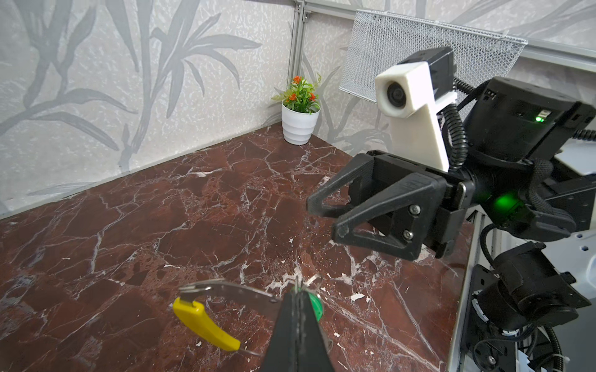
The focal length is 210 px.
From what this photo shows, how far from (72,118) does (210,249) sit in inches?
14.95

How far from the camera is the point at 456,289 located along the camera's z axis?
417 mm

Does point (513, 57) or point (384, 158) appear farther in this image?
point (513, 57)

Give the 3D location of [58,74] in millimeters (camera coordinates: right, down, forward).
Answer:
(-440, -192, 386)

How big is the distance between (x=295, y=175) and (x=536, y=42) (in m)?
0.574

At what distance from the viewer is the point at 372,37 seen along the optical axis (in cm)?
57.1

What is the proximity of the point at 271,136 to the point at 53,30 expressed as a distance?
0.514 metres

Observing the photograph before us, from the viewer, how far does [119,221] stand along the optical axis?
1.358ft

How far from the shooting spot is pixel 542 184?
0.194 metres

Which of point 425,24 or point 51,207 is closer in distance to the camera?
point 51,207

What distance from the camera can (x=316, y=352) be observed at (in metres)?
0.062

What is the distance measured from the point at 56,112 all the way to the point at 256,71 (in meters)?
0.503

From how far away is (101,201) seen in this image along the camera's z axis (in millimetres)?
441

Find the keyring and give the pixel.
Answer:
(232, 291)

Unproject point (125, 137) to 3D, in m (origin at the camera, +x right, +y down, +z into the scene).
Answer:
(-0.418, -0.110, 0.510)

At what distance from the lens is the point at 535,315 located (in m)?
0.293

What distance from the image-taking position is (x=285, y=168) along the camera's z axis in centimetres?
62.4

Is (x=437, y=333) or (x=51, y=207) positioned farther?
(x=51, y=207)
